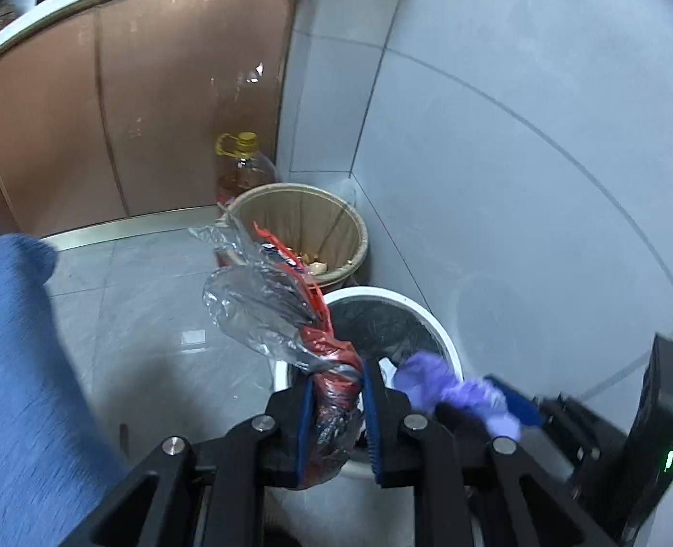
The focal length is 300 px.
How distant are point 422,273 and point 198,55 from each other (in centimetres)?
65.1

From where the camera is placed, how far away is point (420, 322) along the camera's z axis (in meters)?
0.41

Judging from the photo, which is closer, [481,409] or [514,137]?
[481,409]

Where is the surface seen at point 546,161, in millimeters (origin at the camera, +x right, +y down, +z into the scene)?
(201, -111, 216)

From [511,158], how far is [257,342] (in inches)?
11.92

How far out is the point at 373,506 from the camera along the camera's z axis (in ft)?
1.48

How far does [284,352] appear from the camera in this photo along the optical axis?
0.11m

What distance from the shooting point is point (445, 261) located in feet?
1.30

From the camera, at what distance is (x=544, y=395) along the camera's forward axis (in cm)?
24.2

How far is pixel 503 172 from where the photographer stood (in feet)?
0.90

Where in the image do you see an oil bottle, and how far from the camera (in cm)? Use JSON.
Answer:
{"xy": [246, 167], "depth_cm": 64.2}

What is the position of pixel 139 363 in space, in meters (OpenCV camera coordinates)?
(-0.467, 0.205, 0.559)

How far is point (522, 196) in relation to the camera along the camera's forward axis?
0.839 ft

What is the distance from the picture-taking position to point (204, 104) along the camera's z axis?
56.3 cm

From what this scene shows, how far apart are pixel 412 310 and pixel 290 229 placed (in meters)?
0.38

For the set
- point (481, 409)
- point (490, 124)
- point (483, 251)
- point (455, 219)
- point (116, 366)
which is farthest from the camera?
point (116, 366)

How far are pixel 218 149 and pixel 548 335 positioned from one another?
679 mm

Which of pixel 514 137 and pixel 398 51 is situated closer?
pixel 514 137
